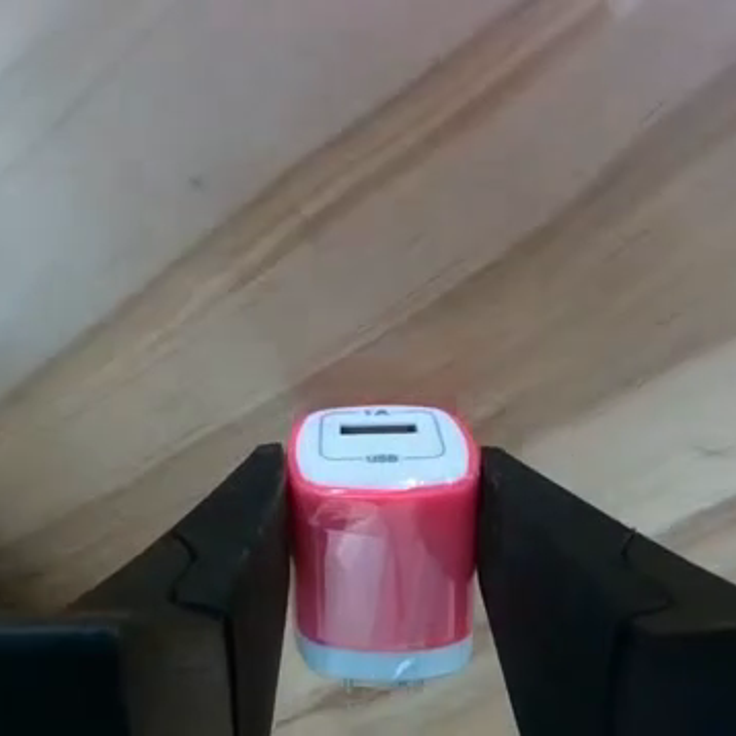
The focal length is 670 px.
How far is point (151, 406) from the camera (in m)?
0.13
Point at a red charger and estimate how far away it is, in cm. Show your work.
Position in the image: (383, 457)
Edge pixels: (383, 406), (383, 683)
Size in the image = 683 - 406 = 277 px
True size ≈ 4.3 cm
Depth = focal length * true size / size in the image = 670 * 4.3 / 277 = 10.4 cm
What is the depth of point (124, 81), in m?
0.10
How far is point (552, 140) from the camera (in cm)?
10.4
